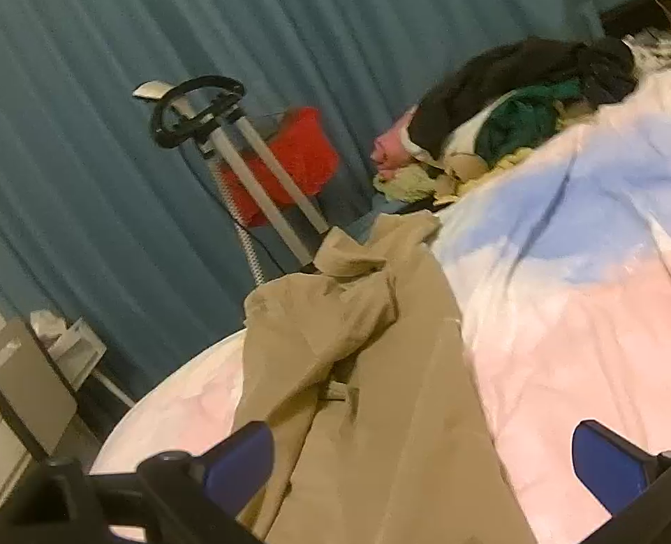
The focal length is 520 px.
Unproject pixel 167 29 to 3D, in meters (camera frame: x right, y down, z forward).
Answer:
(-0.569, -0.784, 1.510)

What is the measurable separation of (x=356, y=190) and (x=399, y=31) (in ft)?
1.68

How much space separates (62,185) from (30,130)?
0.26 metres

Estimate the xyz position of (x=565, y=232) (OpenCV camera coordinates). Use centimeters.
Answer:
(20.0, -3.7, 42.7)

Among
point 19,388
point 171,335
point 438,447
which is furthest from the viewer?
point 171,335

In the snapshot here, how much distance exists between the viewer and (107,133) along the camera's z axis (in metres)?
1.67

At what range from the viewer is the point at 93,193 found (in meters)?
1.76

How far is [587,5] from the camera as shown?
4.226 ft

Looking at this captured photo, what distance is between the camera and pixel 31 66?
157.7 cm

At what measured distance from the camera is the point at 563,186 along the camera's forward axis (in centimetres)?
48.8

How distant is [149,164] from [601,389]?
1.70m

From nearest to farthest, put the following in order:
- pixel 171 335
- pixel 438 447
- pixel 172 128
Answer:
pixel 438 447 < pixel 172 128 < pixel 171 335

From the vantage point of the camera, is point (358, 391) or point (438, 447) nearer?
point (438, 447)

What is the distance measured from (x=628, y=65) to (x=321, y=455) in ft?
3.66

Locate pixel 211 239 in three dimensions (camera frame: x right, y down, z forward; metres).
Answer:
(-0.435, -0.116, 1.797)

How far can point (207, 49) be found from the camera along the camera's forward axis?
1.50 m

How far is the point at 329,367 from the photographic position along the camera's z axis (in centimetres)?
46.7

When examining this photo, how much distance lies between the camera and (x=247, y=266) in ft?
5.95

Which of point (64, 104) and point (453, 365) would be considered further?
point (64, 104)

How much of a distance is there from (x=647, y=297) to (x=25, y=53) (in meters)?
2.04

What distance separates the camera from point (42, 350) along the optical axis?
1.51 metres

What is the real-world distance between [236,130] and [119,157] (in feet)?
2.15
